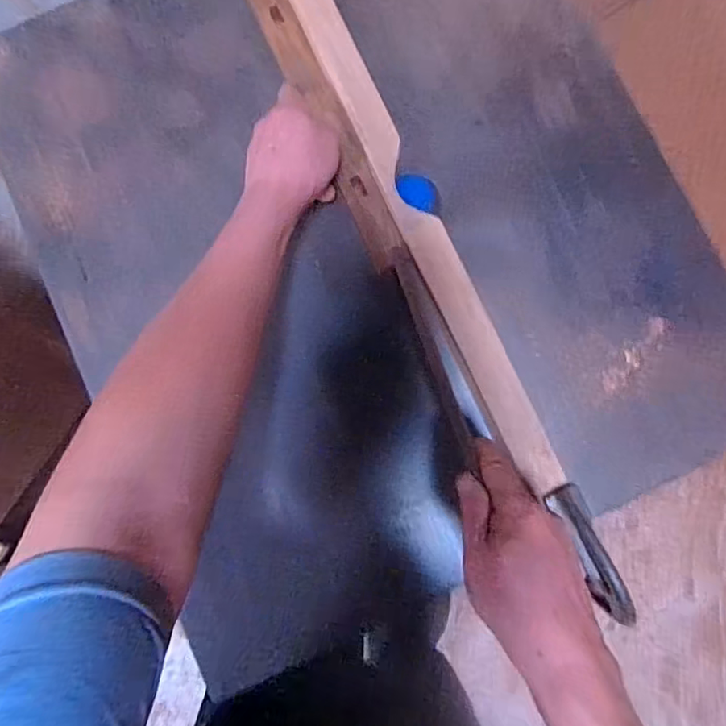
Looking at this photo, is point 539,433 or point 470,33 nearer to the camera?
point 539,433

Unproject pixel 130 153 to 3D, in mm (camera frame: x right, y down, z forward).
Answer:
(-217, -197, 487)

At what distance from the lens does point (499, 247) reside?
491mm

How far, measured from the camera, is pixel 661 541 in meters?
1.267

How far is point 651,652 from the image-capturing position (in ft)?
4.119

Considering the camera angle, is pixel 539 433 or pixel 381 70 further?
pixel 381 70

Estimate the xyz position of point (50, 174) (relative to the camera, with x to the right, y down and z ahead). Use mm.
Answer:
(-287, -174, 480)

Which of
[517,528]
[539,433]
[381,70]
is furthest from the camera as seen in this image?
[381,70]

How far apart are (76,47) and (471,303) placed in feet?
1.489

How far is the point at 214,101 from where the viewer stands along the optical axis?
48.8cm

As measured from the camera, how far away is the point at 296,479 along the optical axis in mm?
508

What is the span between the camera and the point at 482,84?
1.625 ft

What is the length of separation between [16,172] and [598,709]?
59.8cm

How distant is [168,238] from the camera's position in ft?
1.612

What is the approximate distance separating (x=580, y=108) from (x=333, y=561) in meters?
0.477

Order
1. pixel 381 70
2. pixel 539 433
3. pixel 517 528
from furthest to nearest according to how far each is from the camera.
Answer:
pixel 381 70 > pixel 539 433 > pixel 517 528

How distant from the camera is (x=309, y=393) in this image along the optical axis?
506mm

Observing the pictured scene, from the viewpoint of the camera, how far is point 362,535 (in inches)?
19.78

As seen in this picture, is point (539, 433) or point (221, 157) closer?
point (539, 433)

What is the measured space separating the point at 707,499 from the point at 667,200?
1.020 meters

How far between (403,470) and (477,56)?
0.399 m

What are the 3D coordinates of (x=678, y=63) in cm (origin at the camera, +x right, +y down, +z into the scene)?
(86.0, -82.0, 140.3)

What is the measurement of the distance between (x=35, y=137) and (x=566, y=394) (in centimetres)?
54.1
